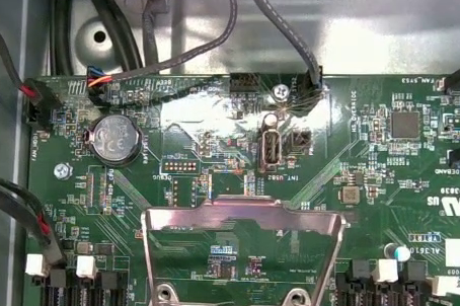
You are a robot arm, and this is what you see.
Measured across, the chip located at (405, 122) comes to 11 millimeters.
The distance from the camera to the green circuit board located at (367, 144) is 169 millimeters.
